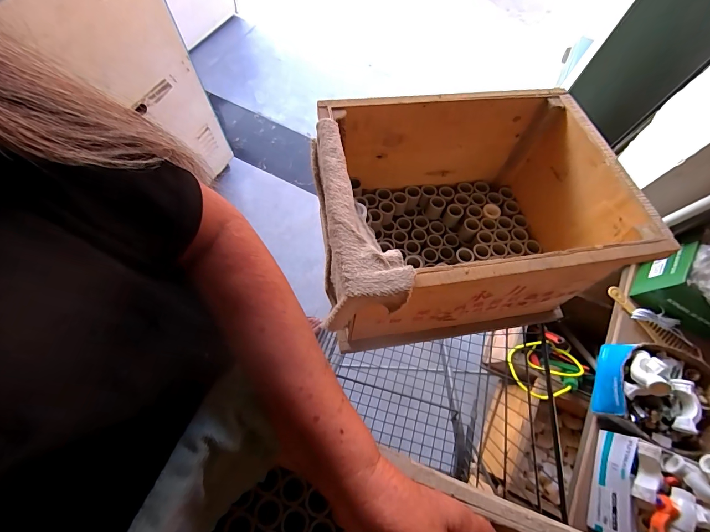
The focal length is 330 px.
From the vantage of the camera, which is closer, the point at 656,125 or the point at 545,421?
the point at 656,125

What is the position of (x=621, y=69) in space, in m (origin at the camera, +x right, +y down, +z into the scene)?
(0.935, -0.691, 1.148)

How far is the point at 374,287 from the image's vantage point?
0.337 m

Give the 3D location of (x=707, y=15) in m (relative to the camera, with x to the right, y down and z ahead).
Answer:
(1.075, -0.764, 0.996)

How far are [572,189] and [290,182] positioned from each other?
1.386 meters

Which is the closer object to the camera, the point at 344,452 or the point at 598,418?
the point at 344,452

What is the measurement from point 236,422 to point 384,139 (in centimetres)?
46.6

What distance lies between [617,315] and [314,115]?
1.650 meters

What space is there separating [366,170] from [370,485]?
0.501 metres

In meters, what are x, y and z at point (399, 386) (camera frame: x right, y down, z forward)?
(0.120, 0.323, 0.880)

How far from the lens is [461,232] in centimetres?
64.4

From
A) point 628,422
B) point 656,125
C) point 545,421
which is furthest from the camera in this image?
point 545,421

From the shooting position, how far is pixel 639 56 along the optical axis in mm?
1106

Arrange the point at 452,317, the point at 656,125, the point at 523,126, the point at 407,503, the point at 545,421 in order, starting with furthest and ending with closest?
the point at 545,421, the point at 656,125, the point at 523,126, the point at 452,317, the point at 407,503

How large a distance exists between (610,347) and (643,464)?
240 mm

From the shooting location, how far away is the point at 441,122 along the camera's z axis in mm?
542

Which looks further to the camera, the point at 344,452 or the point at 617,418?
the point at 617,418

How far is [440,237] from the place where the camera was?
65.1 centimetres

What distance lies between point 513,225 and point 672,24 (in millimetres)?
1011

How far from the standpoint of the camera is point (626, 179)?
0.448 metres

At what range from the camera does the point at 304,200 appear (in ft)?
5.233

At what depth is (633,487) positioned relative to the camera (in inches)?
24.58

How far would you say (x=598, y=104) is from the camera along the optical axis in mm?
1304
